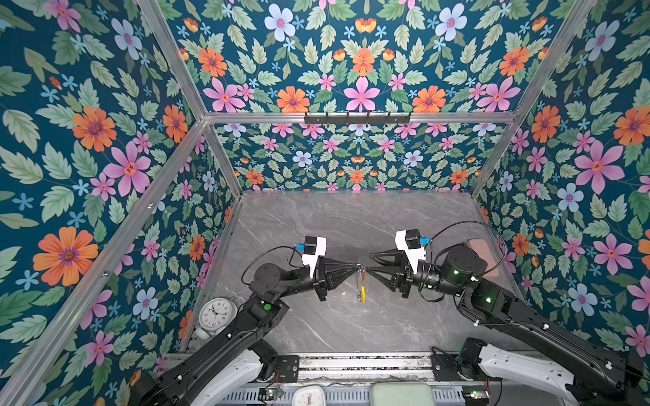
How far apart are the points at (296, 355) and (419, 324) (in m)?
0.418
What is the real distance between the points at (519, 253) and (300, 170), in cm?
98.5
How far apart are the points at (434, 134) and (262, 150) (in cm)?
74.0
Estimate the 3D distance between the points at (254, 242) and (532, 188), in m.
1.097
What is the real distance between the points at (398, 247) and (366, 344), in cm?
47.2
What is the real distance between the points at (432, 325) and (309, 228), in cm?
60.7
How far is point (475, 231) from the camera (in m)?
1.092
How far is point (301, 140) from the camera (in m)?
1.045
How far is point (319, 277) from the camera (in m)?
0.539
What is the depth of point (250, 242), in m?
1.062
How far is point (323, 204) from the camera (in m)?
1.186
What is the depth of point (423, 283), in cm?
52.4
